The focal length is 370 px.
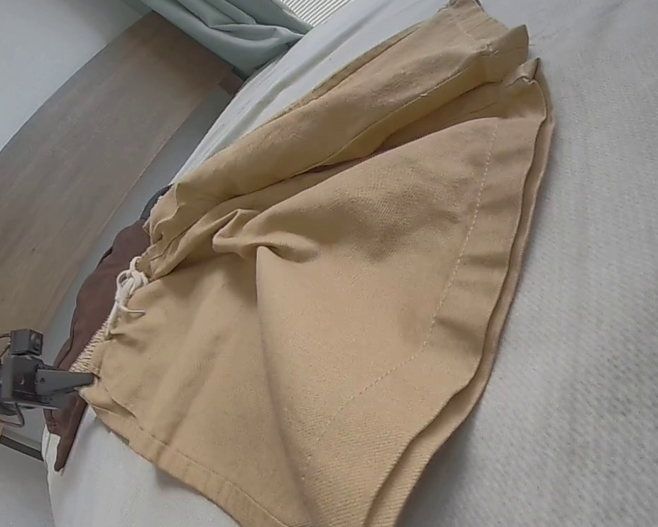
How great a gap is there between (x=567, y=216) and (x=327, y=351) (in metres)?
0.086

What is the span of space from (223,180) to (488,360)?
203 millimetres

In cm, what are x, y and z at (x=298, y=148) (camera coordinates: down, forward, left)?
(-6.3, 20.3, 1.7)

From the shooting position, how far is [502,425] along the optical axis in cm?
7.9

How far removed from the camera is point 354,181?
0.520 feet

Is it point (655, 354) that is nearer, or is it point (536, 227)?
point (655, 354)

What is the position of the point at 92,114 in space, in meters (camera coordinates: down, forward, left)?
(-0.490, 1.043, 0.728)

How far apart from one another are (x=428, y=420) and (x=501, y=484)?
0.024 m

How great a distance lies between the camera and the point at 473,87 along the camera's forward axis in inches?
6.13

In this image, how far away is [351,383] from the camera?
98 millimetres

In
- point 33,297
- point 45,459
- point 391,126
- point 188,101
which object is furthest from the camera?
point 188,101

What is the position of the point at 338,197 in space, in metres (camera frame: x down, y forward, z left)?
(-0.028, 0.159, -0.004)

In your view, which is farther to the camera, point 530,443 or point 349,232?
point 349,232

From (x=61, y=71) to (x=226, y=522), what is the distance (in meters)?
1.440

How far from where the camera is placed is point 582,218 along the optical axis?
0.320 feet

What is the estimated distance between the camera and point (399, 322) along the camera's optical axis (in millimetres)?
113

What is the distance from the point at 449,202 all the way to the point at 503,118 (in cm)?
4.6

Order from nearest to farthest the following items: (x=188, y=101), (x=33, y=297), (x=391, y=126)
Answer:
(x=391, y=126), (x=33, y=297), (x=188, y=101)

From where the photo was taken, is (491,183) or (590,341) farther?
(491,183)

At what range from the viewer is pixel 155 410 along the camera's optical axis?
0.200 m

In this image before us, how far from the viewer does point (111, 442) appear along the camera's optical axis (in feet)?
0.961

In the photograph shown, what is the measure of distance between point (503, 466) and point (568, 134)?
119 millimetres

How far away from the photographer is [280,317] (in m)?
0.129
